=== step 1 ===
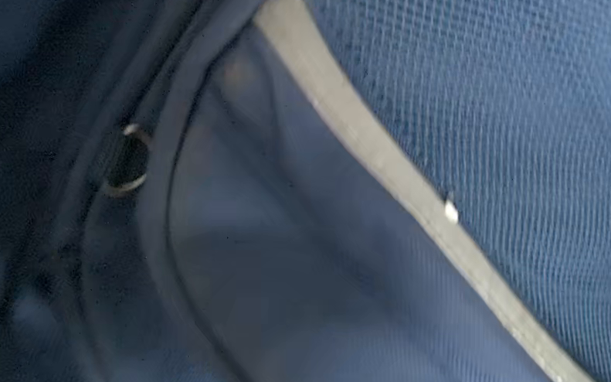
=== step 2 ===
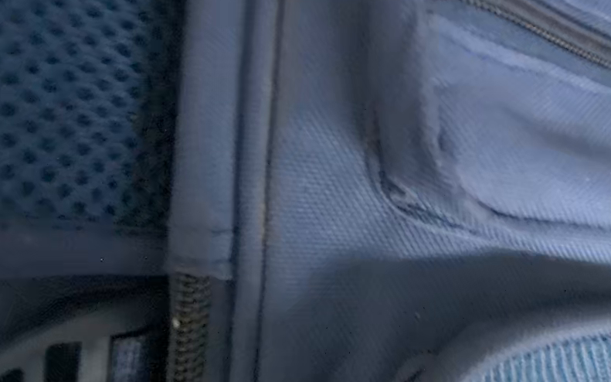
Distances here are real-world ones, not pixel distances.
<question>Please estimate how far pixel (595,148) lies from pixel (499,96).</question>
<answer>30 millimeters</answer>
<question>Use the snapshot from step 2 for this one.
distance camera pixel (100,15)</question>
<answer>100 millimeters</answer>
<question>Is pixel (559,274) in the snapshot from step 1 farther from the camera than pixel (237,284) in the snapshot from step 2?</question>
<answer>yes</answer>
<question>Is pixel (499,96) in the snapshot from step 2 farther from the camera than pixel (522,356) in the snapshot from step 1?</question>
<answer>no</answer>
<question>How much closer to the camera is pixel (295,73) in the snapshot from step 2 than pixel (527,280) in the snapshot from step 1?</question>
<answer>27 millimeters</answer>
